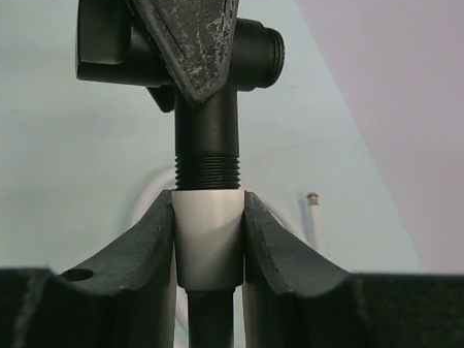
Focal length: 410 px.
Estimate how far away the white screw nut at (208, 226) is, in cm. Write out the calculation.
Actual size ≈ 2.9 cm
Edge pixels: (208, 190), (208, 290)
Size in pixels = 290 - 190 = 100 px
Distance = focal length × actual size / size in pixels = 410 × 2.9 / 100 = 11.9 cm
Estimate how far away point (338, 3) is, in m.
0.772
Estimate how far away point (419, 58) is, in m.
0.673
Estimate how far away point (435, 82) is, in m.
0.657
